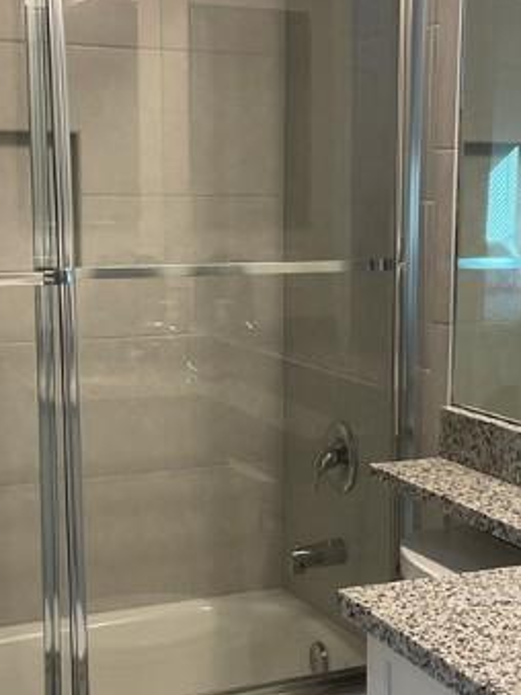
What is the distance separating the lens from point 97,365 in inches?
103

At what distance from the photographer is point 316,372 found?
278cm

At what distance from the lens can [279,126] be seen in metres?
2.76

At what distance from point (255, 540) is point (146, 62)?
3.60ft

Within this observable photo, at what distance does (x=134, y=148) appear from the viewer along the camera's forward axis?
263 centimetres

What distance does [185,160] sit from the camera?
8.85ft

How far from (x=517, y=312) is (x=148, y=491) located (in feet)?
3.16

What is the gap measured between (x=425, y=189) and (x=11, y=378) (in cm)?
97

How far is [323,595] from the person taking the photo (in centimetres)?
277

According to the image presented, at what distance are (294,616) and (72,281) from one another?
0.91 metres

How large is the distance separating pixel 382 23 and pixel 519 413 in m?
0.87

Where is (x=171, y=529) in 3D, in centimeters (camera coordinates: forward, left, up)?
(286, 20, -42)

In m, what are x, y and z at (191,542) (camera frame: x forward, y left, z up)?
(2.89, 0.16, -0.45)

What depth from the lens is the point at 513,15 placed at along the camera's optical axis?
90.4 inches

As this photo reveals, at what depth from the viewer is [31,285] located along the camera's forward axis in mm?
2387

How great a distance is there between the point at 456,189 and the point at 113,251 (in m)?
0.70

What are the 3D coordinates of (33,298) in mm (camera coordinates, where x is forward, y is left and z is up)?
(2441, 436, 94)

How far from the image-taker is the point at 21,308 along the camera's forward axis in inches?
103
